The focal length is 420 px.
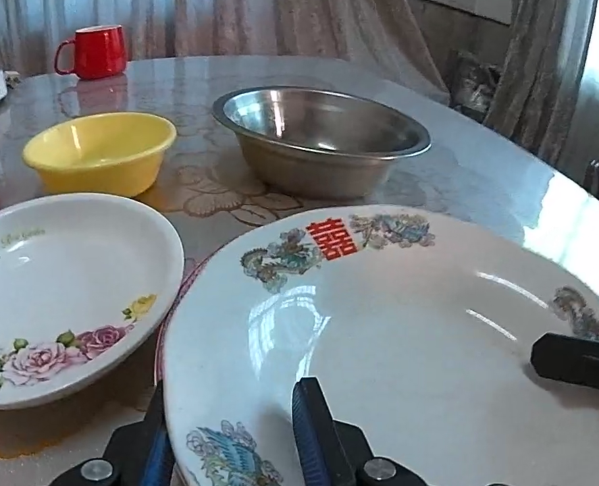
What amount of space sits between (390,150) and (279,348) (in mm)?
234

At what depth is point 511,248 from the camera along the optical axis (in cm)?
19.2

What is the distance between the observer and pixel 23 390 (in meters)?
0.12

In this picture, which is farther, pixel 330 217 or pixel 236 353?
pixel 330 217

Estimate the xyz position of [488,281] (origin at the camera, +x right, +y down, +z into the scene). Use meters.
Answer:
(0.093, 0.017, 0.188)

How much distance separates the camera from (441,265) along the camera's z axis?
7.66 inches

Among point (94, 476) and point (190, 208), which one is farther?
point (190, 208)

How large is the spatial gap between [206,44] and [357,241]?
1.86 m

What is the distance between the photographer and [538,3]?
1.85 metres

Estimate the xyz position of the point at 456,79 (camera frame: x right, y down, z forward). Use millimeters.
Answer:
(1110, -1126, 2569)

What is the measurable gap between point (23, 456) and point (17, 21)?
1895mm

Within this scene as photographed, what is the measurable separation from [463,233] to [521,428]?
0.10 meters

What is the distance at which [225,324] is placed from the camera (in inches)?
5.38

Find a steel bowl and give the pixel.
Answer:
[321,140]

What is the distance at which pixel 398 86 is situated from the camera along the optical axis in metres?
0.74

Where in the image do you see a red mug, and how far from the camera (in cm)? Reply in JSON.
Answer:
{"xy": [98, 52], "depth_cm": 58.0}

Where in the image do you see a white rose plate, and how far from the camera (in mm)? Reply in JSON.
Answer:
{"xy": [37, 295], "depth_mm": 186}

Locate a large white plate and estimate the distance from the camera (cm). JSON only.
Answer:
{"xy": [415, 349], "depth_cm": 16.7}

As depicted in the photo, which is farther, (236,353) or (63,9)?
(63,9)

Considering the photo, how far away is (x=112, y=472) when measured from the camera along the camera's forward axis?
0.211 feet

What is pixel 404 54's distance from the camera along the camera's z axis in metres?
1.95

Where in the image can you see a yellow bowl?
(101,154)
